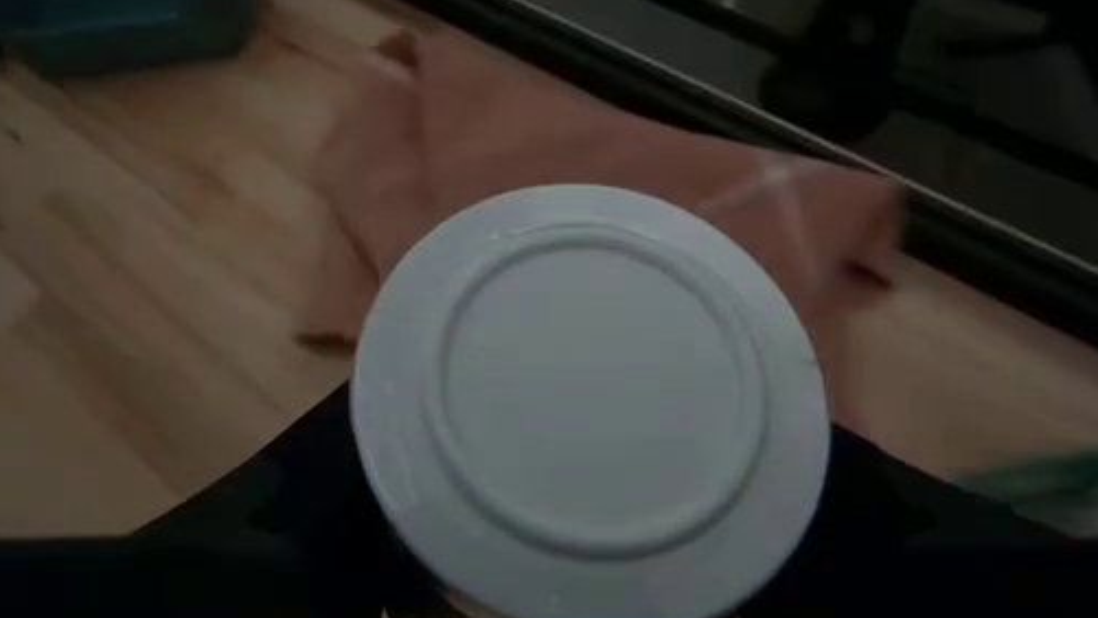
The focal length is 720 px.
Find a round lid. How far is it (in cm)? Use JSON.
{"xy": [595, 426], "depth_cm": 6.3}
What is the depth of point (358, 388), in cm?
6.9
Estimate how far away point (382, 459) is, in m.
0.07
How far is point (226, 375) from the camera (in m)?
0.32
